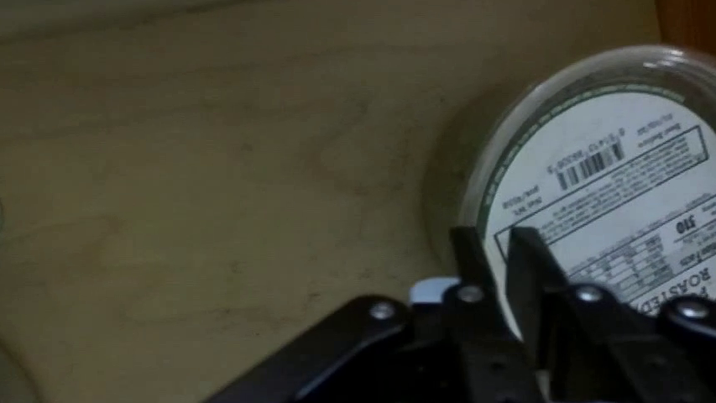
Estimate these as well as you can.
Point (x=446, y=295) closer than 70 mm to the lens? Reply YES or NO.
NO

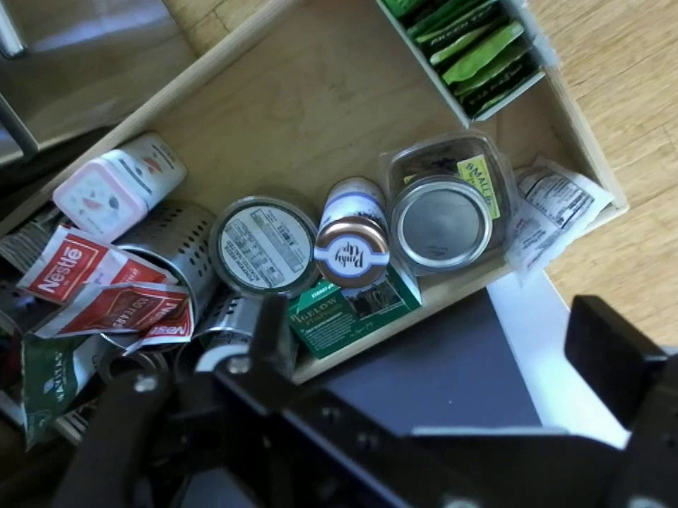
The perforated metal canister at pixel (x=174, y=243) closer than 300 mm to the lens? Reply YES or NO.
NO

